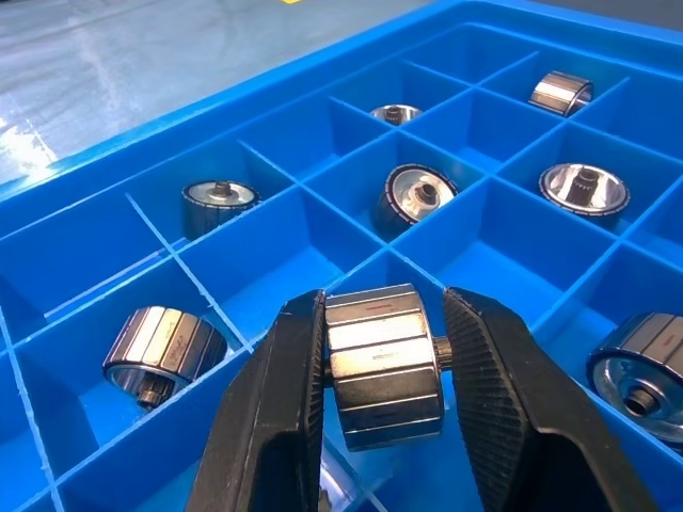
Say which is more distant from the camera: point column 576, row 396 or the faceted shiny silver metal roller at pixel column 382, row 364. The faceted shiny silver metal roller at pixel column 382, row 364.
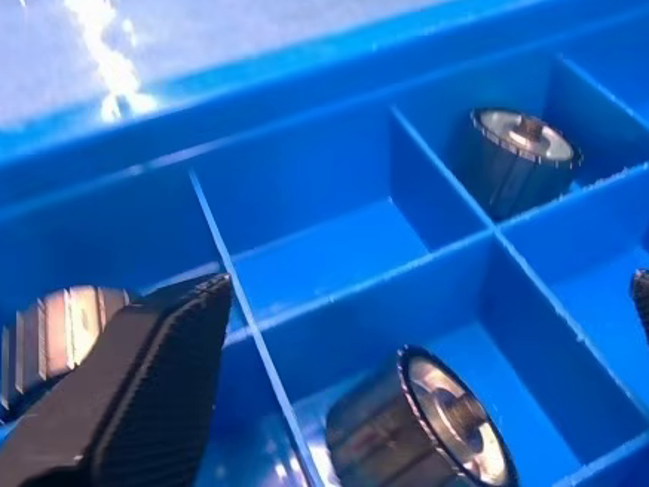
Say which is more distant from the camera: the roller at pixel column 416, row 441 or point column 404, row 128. Point column 404, row 128.
